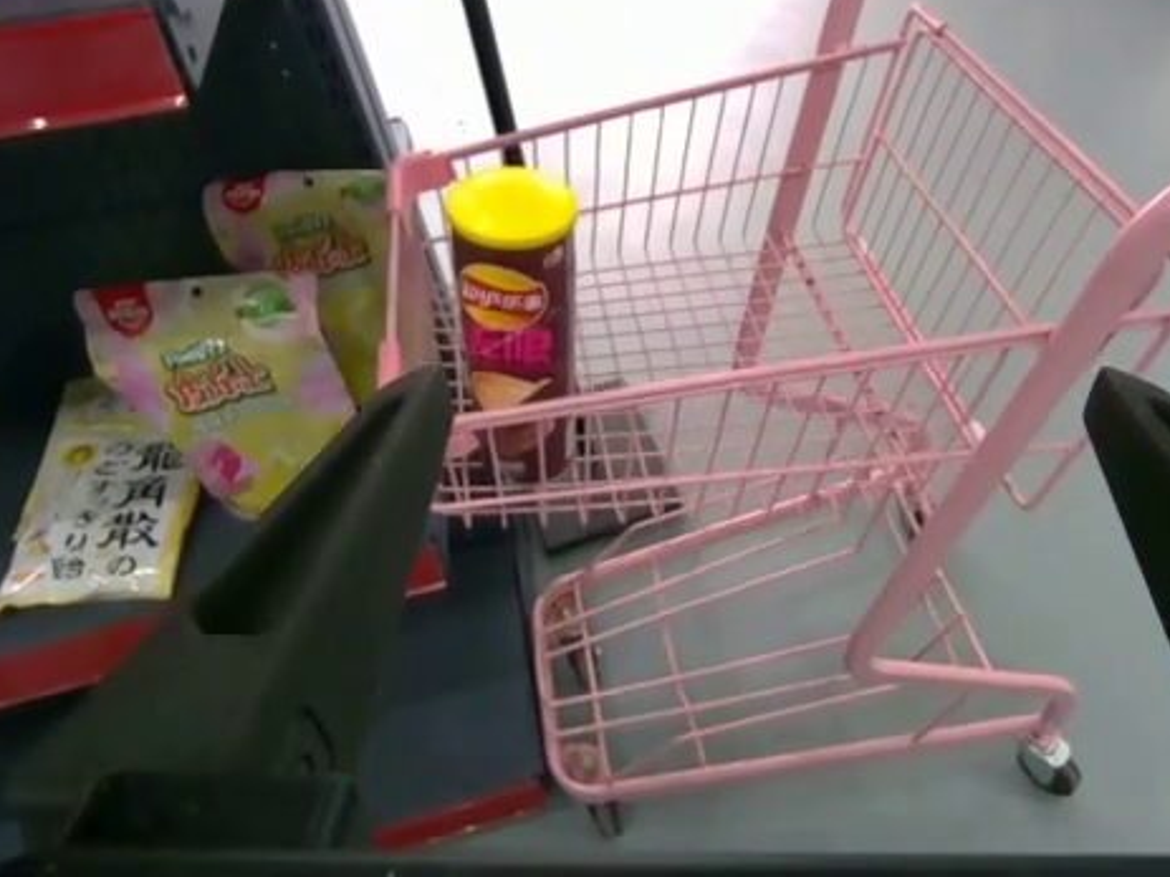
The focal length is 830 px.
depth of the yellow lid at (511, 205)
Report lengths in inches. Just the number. 17
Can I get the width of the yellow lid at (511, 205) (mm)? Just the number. 67
